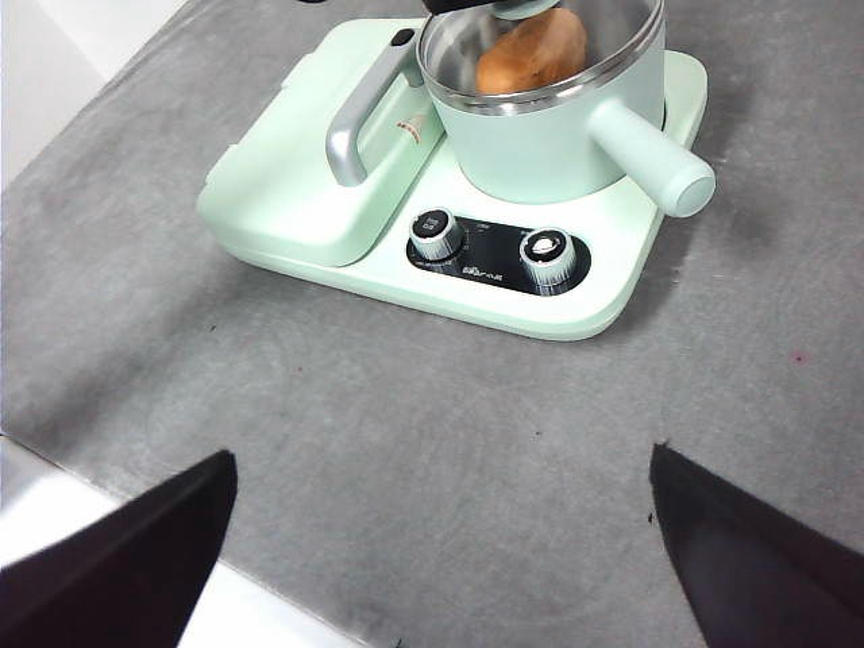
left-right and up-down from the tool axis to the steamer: right: 5.8 centimetres, then up: 4.8 centimetres
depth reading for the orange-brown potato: 38.5 centimetres
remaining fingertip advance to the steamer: 28.0 centimetres
